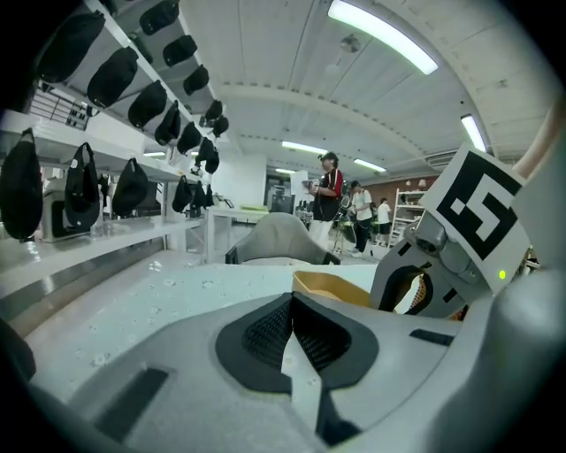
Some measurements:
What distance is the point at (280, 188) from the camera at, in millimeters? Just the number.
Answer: 4936
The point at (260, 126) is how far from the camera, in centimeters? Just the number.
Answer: 292.2
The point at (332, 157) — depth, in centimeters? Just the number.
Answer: 160.0
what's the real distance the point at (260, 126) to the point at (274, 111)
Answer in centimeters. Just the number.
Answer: 78.8
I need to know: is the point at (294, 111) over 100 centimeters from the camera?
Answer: Yes.
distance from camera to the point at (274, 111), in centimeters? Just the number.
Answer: 226.6
